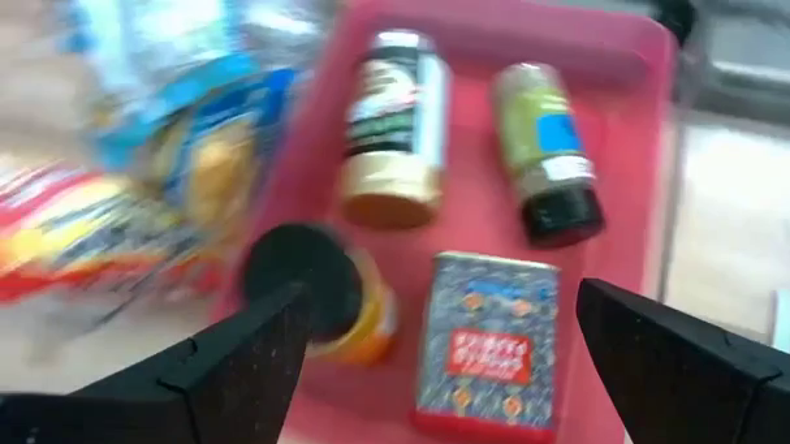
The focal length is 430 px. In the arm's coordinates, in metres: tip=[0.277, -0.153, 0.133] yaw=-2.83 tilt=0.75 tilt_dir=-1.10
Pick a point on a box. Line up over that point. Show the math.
Box: pixel (488, 341)
Where the gripper would land: (465, 351)
Offset right in the image: about 0.011 m
Offset up in the image: about 0.005 m
Image right, in the arm's axes = (cos(yaw), sin(yaw)) = (cos(-2.83), sin(-2.83)) = (-0.952, -0.307)
Image up, in the arm's axes = (-sin(yaw), cos(yaw)) = (0.307, -0.952)
Move = offset right * image right + offset up * image up = 0.011 * (-0.952, -0.307) + 0.005 * (0.307, -0.952) = (-0.009, -0.008) m
Target = tip + move = (0.277, -0.153) + (-0.009, -0.008) = (0.268, -0.161) m
Length of the move = sqrt((-0.009)^2 + (-0.008)^2) = 0.012 m
Lined up before moving (within 0.02 m)? 0.012 < 0.02, so yes
